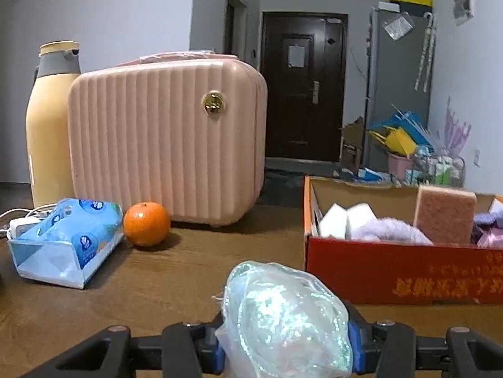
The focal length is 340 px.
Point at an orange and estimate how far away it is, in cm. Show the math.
Location: (146, 224)
Opposite edges: (146, 201), (146, 248)
Apparent size = 248 − 201 = 47 px
True size ≈ 6.0 cm
Distance from the camera = focal length × true size / apparent size = 340 × 6.0 / 47 = 43.4 cm
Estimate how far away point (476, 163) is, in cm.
167.6
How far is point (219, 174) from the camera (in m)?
0.444
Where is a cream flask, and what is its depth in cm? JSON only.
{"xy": [49, 119], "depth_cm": 45.6}
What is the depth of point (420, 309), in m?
0.319
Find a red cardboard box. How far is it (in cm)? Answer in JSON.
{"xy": [411, 280], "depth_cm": 31.3}
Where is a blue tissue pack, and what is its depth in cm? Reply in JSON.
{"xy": [67, 239], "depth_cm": 30.1}
